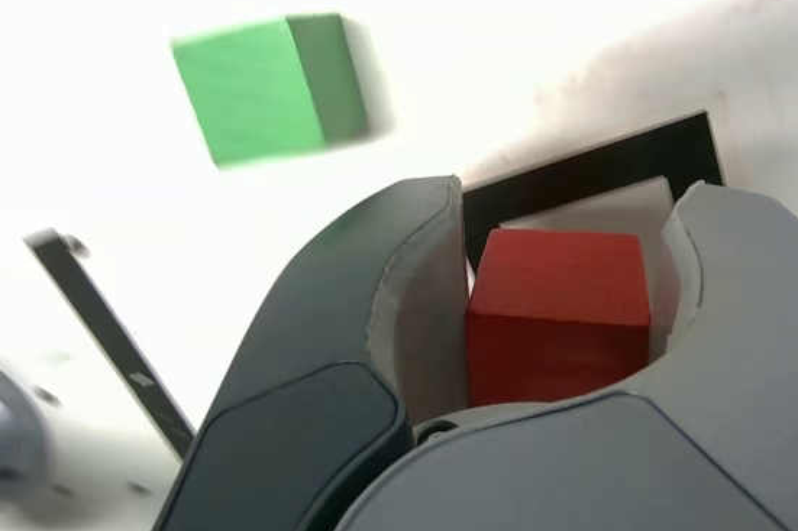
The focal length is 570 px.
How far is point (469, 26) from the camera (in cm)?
18.9
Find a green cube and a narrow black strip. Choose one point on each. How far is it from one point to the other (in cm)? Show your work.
Green cube: pixel (271, 87), depth: about 16.6 cm
Narrow black strip: pixel (49, 248), depth: about 25.5 cm
Offset in the image plane: about 14.0 cm
Depth offset = 25.5 - 16.6 = 8.9 cm
Straight-line distance = sqrt(offset in the image plane^2 + depth offset^2) = sqrt(14.0^2 + 8.9^2) = 16.6 cm
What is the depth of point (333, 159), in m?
0.216
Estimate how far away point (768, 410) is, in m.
0.059
